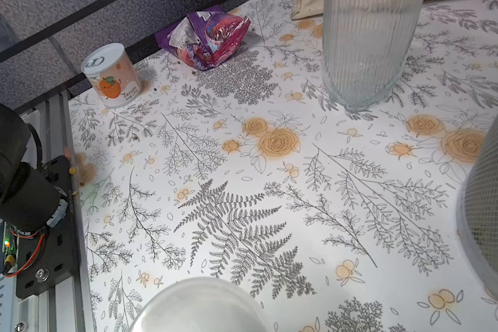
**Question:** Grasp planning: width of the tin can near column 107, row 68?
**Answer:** about 69mm

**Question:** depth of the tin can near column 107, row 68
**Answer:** about 411mm

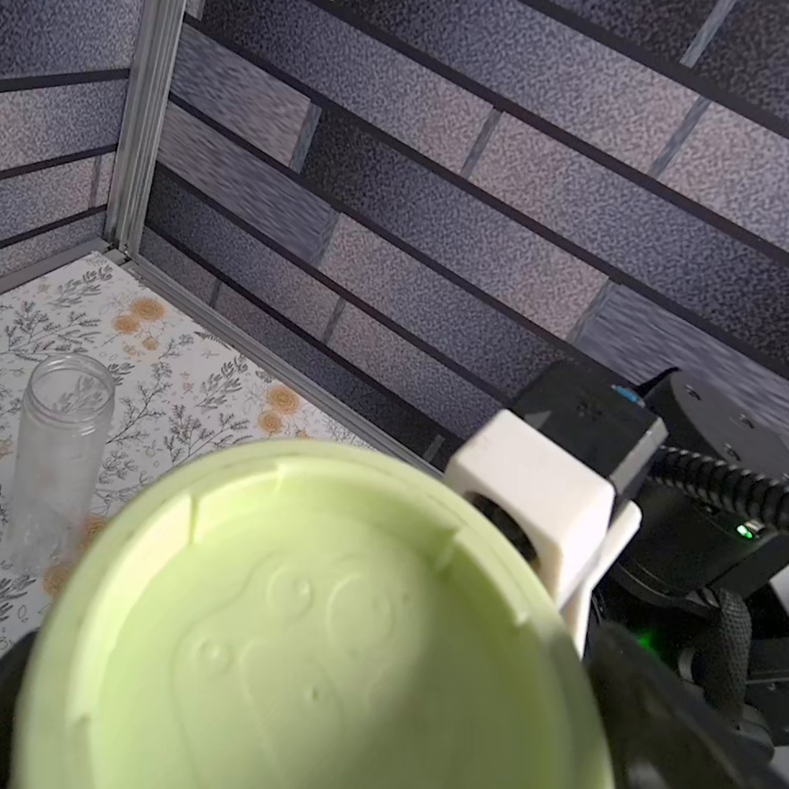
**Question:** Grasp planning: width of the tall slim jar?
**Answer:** about 52mm

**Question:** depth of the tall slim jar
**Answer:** about 386mm

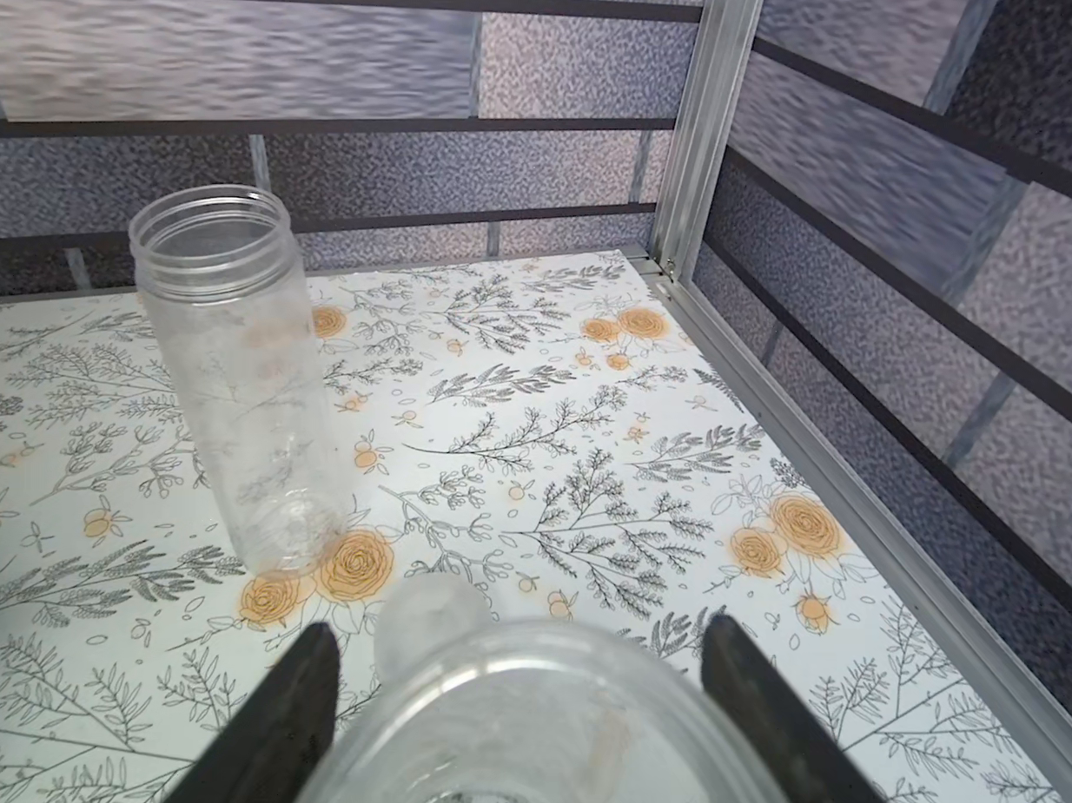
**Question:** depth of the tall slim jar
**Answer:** about 200mm

